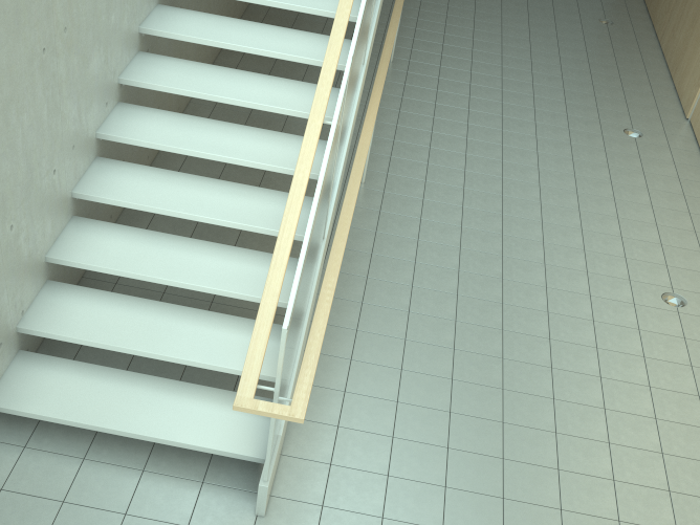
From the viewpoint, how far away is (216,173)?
24.3 feet

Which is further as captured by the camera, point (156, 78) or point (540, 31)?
point (540, 31)

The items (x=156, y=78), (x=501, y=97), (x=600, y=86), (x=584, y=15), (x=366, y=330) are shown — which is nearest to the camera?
(x=366, y=330)

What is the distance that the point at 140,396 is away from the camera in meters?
4.79

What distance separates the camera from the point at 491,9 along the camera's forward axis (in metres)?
11.8

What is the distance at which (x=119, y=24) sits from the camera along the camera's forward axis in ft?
20.1

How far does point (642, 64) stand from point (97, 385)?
8.21 m

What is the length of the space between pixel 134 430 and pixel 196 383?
0.72 metres

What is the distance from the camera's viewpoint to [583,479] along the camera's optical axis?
5.02m

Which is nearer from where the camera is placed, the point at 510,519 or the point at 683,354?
the point at 510,519

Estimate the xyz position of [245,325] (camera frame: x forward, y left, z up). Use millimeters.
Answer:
(5219, 605, -361)

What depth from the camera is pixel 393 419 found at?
521 centimetres

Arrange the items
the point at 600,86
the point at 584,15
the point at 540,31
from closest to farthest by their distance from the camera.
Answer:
the point at 600,86, the point at 540,31, the point at 584,15

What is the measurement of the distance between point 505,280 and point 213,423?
283 cm

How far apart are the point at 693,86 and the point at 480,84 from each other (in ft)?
7.02

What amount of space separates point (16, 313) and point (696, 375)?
432cm

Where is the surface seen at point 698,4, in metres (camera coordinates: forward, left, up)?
(10.49, -3.62, 2.57)

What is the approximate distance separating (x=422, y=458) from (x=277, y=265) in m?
1.44

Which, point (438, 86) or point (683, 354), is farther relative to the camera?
point (438, 86)

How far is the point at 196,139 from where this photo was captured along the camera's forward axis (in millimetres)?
6011

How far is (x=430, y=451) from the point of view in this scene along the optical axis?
198 inches

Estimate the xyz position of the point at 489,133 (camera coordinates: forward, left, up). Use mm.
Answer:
(8831, -1273, 1120)

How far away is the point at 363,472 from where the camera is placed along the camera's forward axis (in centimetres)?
479
